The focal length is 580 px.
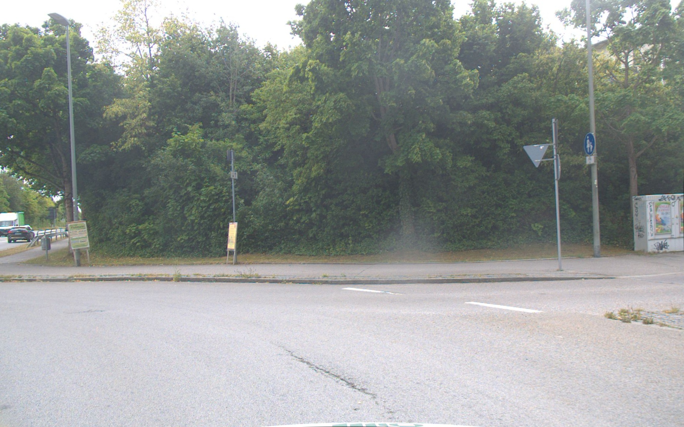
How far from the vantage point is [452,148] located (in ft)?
58.4

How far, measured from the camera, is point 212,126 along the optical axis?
22947 millimetres

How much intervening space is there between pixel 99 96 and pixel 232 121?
6.96 meters

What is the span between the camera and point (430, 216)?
58.1 feet

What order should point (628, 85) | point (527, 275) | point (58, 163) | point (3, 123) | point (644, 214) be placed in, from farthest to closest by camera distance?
1. point (58, 163)
2. point (3, 123)
3. point (628, 85)
4. point (644, 214)
5. point (527, 275)

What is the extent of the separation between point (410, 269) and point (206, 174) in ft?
30.2

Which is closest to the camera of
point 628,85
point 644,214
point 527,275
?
point 527,275

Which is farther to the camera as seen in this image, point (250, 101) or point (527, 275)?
point (250, 101)

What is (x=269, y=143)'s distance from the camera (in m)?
20.9

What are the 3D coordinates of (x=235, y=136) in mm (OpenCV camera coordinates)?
(-4292, -2684, 22009)

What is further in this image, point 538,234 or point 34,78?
point 34,78

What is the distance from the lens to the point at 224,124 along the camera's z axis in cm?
2253

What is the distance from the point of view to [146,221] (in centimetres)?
2250

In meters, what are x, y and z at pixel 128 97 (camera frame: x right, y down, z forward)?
(-8.89, -4.35, 23.32)

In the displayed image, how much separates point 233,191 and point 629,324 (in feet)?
48.6

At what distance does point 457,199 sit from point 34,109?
16.4m

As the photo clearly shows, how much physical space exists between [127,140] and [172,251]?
458 centimetres

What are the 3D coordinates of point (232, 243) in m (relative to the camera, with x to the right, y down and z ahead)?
(-3.54, 0.97, 17.63)

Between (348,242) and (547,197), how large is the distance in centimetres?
641

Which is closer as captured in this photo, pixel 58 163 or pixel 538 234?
pixel 538 234

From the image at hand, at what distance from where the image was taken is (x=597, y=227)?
18.1 m

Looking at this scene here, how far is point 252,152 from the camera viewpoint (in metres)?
21.0

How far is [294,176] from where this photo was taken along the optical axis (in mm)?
19111
